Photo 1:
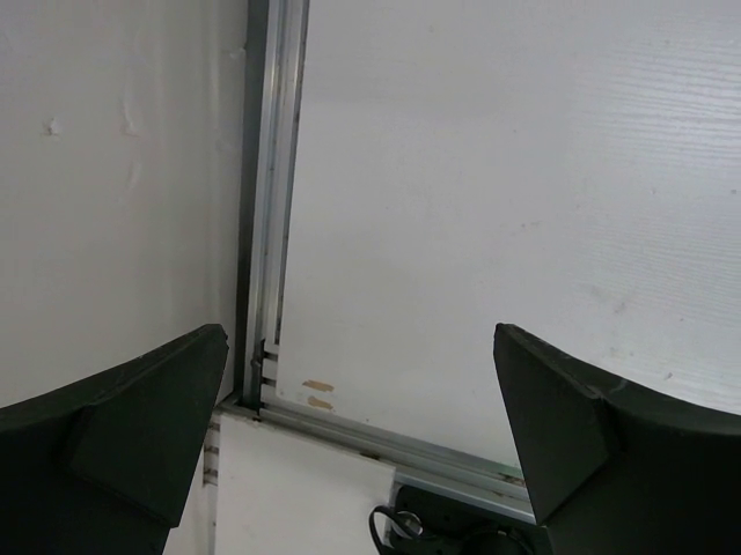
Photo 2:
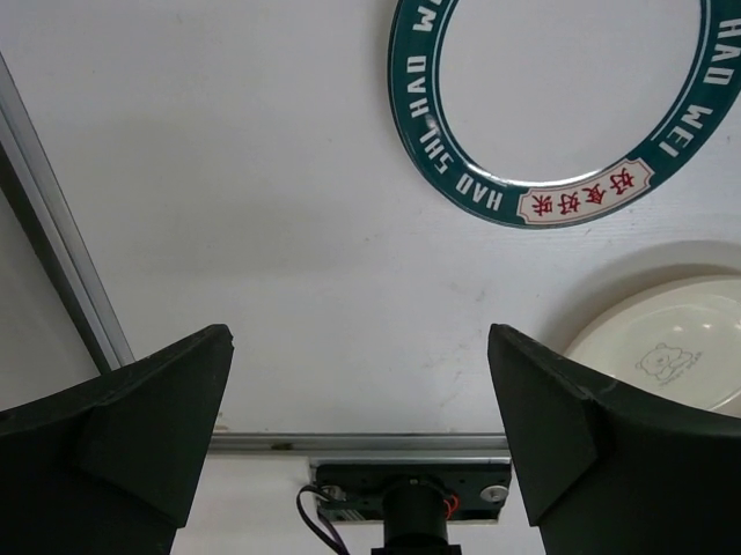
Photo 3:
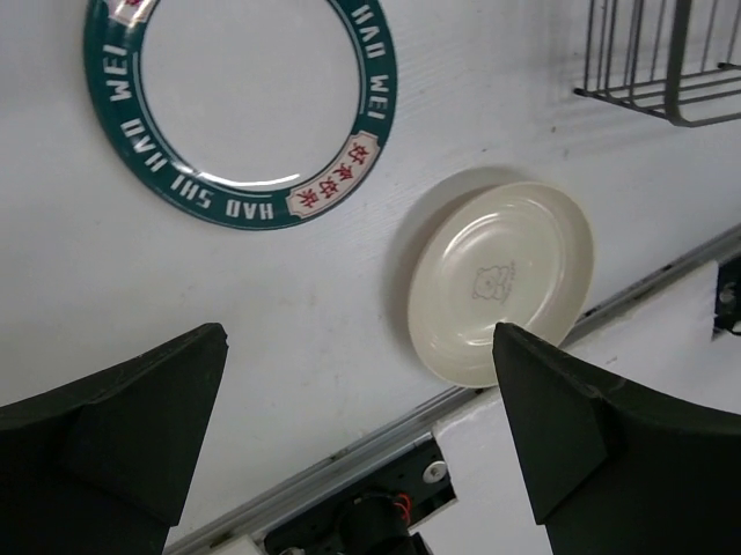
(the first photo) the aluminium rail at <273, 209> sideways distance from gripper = left by 8.9 centimetres
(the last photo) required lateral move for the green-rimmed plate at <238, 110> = left
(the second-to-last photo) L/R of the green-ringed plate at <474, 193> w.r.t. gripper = right
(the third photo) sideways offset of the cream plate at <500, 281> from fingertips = right by 12.7 centimetres
